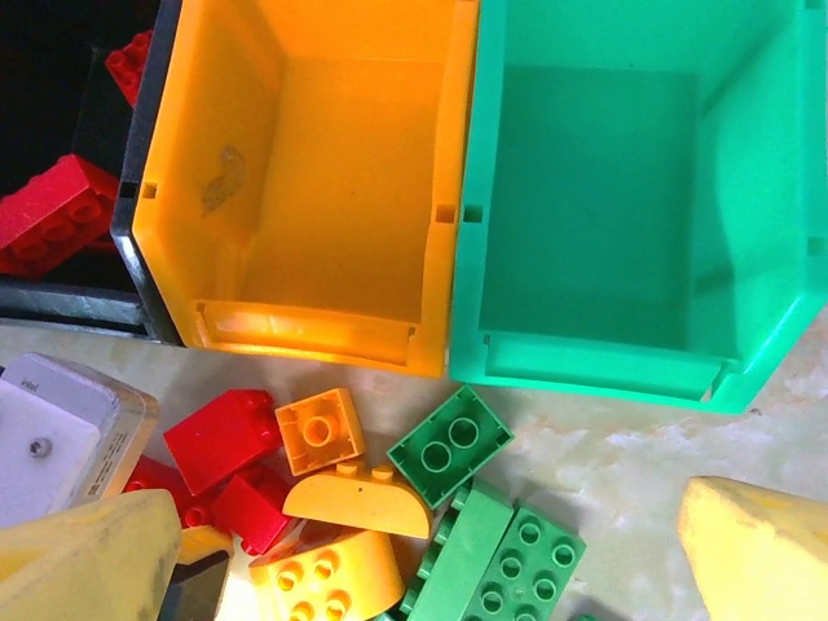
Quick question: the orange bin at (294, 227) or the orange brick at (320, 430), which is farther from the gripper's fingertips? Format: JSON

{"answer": "orange bin"}

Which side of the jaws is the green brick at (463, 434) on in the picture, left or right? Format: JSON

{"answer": "right"}

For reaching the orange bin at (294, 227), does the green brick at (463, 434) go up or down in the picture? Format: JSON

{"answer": "up"}

